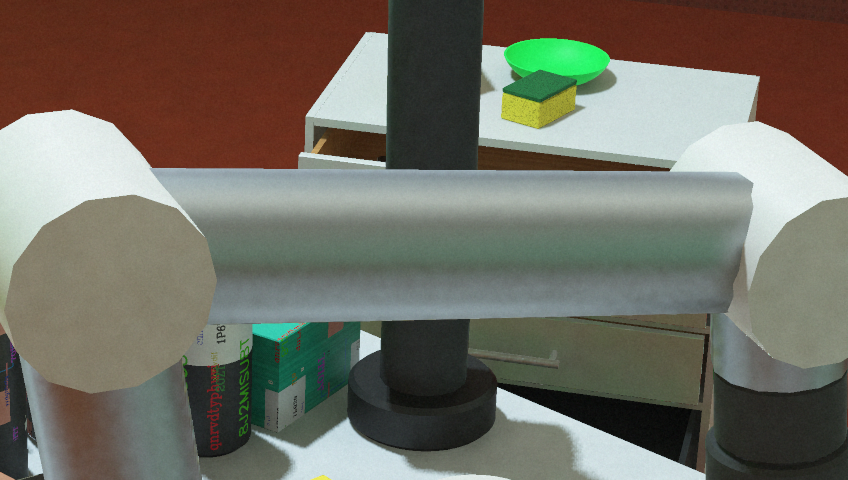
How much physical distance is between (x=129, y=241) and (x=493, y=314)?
212 mm

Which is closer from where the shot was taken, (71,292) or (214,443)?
(71,292)

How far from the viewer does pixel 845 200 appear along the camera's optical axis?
125.8 cm

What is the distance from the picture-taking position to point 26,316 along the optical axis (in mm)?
1095

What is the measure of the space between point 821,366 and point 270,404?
0.596 meters

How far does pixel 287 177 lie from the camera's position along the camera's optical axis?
1178 millimetres

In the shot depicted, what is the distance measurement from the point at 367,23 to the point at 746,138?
12.030ft

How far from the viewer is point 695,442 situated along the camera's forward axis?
315.9 centimetres

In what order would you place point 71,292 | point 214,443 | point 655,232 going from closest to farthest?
1. point 71,292
2. point 655,232
3. point 214,443

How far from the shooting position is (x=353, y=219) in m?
1.173

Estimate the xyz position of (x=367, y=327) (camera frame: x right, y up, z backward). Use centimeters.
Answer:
(-7.1, -10.9, -312.5)

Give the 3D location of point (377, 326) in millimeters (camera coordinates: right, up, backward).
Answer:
(-58, -108, -3121)

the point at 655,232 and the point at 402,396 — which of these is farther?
the point at 402,396

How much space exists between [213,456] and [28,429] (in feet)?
0.443

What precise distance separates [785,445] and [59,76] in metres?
3.432

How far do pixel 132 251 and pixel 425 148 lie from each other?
62.8 cm

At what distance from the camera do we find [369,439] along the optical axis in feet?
5.956

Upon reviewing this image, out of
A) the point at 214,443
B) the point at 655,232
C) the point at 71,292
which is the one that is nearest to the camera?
the point at 71,292

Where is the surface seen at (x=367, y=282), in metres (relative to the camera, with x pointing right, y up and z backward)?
(-0.027, -0.020, -1.178)

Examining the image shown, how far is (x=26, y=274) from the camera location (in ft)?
3.565

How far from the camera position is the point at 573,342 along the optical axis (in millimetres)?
3072

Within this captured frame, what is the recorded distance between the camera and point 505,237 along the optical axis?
1206 millimetres
